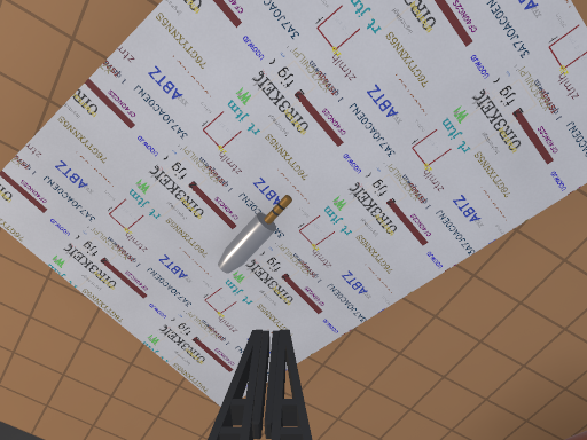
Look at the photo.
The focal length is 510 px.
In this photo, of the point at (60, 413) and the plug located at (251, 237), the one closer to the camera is the plug located at (251, 237).
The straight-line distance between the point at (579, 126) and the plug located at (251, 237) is 4.9 inches.
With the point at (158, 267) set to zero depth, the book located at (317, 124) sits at -1.3 inches.
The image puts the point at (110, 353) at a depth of 10.9 inches.
